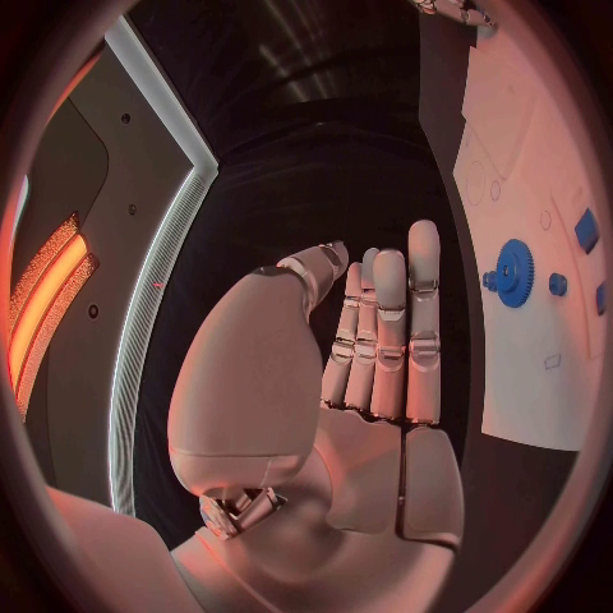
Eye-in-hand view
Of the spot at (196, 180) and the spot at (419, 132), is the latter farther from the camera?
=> No
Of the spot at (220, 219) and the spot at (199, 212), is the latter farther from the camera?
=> Yes
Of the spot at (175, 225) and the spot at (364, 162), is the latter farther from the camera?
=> No
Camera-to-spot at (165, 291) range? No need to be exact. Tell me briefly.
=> Maybe 1063mm.
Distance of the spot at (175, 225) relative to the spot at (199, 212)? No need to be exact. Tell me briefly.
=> Around 227mm.
